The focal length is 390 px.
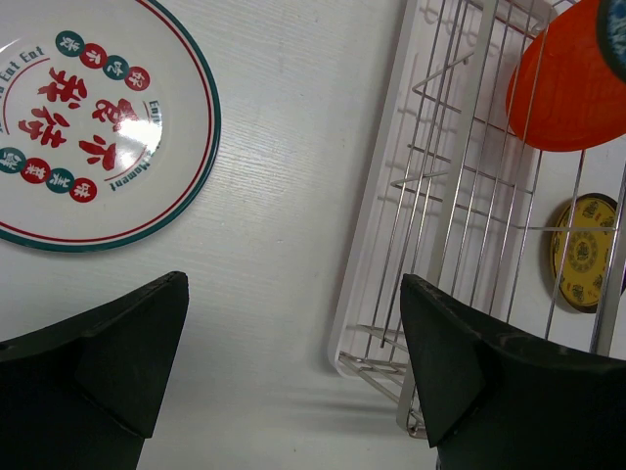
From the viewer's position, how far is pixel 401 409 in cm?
24.2

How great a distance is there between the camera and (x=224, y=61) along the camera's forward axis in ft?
1.08

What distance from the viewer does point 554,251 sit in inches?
18.37

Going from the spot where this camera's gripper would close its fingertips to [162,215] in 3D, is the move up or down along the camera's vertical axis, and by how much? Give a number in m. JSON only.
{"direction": "up", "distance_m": 0.035}

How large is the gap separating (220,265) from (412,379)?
180 mm

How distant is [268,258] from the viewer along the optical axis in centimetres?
34.8

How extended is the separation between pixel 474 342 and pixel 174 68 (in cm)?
30.2

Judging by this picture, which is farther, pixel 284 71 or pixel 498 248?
pixel 498 248

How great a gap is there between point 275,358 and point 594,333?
0.26 metres

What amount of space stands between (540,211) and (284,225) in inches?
12.85

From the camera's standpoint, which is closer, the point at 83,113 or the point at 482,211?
the point at 83,113

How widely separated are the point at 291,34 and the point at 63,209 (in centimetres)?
24.4

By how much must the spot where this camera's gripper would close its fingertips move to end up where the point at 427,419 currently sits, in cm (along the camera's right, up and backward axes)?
(4.2, -3.8, 3.5)

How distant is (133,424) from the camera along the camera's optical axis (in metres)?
0.10

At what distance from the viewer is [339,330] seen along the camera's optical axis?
0.35m

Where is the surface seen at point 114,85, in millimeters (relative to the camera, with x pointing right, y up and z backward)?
(-146, 117, -291)

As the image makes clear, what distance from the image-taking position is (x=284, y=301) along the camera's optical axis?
35.4 centimetres

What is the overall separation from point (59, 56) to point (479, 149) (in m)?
0.40

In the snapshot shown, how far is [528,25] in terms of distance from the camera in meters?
0.42

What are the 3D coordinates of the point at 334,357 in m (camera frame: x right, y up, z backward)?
(0.026, -0.109, -0.351)

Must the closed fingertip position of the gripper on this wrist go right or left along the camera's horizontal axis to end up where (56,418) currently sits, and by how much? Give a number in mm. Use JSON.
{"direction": "left", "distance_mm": 42}

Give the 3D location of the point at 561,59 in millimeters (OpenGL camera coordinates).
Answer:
(244, 170, -361)

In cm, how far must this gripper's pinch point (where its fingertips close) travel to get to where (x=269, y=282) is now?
20.2

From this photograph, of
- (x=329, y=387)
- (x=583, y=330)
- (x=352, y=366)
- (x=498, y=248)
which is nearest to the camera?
(x=352, y=366)

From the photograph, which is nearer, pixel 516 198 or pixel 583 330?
pixel 516 198

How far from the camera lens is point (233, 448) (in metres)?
0.34

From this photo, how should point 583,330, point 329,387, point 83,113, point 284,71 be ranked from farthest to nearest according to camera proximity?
point 583,330, point 329,387, point 284,71, point 83,113
